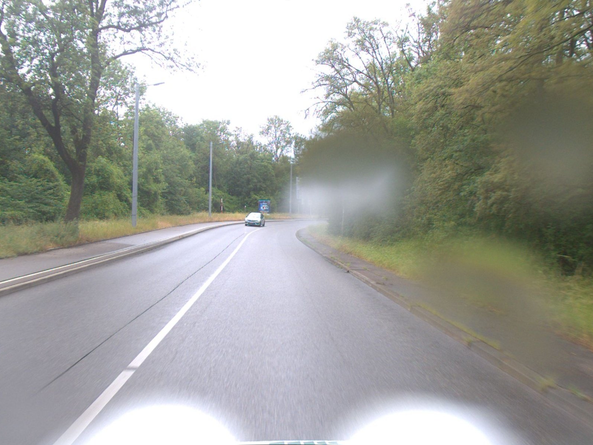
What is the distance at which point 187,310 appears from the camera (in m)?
10.0

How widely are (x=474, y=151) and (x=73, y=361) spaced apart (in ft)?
49.9

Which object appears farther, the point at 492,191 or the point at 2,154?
the point at 2,154

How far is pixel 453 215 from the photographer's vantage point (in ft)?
61.3

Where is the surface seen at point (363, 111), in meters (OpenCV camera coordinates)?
(3.88, -6.14, 34.88)

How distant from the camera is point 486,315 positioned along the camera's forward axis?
9.32m

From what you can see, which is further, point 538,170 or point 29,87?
point 29,87

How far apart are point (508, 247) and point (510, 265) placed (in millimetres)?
872

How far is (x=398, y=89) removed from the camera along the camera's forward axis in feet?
124

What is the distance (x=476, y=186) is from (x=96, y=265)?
1113cm

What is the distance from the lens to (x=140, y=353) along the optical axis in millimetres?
6778

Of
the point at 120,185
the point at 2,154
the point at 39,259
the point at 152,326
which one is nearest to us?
the point at 152,326

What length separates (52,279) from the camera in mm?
13565

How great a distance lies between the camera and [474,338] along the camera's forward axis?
7.51m

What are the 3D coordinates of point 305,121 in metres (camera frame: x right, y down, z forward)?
(0.58, -6.15, 38.00)

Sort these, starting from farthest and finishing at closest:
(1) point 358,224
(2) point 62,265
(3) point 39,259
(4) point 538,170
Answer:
(1) point 358,224 > (3) point 39,259 > (2) point 62,265 > (4) point 538,170

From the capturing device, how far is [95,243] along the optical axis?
26676 millimetres

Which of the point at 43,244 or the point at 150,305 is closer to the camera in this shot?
the point at 150,305

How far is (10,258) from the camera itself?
1774 cm

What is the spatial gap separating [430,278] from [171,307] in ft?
24.1

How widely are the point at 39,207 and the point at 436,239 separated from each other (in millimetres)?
24045

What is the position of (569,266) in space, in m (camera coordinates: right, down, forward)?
(7.39, 1.14, 16.38)

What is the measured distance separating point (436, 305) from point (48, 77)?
53.1 feet
